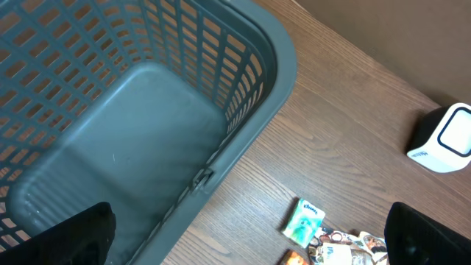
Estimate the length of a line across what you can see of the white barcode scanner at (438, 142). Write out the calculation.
Real span ~ 13.4 cm
Edges: (438, 108), (438, 172)
Span in pixels = 172 - 108 = 64 px
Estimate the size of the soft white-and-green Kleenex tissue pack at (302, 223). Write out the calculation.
Real span ~ 7.4 cm
Edges: (292, 239), (313, 206)
Span in pixels = sqrt((313 - 292)**2 + (239 - 206)**2) = 39 px
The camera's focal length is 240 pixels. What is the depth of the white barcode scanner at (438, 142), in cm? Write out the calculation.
Depth = focal length * real span / span in pixels = 240 * 13.4 / 64 = 50.2 cm
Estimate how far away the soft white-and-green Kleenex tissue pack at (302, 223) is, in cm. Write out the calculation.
Depth = focal length * real span / span in pixels = 240 * 7.4 / 39 = 45.5 cm
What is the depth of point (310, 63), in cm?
54.9
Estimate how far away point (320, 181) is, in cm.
48.9
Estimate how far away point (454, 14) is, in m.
0.41
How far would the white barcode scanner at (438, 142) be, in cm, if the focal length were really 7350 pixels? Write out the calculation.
Depth = focal length * real span / span in pixels = 7350 * 13.4 / 64 = 1538.9 cm
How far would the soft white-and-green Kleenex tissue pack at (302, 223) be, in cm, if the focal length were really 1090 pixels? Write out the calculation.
Depth = focal length * real span / span in pixels = 1090 * 7.4 / 39 = 206.8 cm
